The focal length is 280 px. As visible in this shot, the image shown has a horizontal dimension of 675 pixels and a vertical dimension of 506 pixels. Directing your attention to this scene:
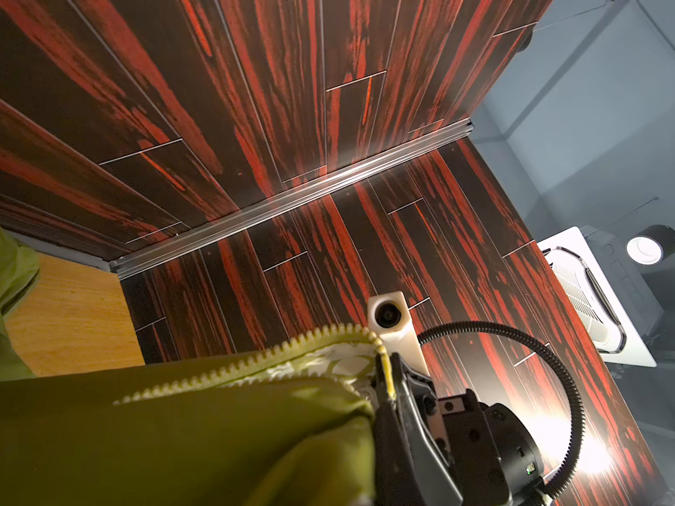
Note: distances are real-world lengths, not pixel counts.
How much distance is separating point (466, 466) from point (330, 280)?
547 millimetres

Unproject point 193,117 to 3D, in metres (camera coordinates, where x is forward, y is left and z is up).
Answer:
(0.415, 0.193, 0.173)

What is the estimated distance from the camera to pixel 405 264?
696mm

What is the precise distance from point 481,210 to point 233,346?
2.265 feet

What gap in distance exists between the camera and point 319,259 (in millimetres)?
702

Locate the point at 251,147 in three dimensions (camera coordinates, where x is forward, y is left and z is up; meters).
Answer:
(0.519, 0.145, 0.171)

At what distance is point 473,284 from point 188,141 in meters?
0.647

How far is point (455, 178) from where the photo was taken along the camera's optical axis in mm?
756

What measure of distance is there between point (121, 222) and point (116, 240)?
0.219 ft

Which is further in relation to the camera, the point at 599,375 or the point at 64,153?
the point at 599,375

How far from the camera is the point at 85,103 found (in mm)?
348

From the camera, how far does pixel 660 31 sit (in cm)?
158.5

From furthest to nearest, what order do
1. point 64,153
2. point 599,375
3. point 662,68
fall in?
point 662,68 > point 599,375 > point 64,153

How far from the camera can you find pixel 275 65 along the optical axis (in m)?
0.391

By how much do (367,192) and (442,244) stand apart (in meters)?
0.232

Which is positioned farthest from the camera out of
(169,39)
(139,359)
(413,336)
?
(139,359)

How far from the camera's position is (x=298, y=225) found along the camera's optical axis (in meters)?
0.724

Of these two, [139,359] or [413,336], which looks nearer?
[413,336]

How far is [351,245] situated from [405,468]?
649mm

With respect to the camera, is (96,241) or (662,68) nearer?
(96,241)

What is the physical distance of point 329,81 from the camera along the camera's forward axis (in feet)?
1.478

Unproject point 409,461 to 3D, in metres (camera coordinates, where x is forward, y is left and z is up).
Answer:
(0.067, -0.018, -0.048)

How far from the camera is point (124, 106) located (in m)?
0.365
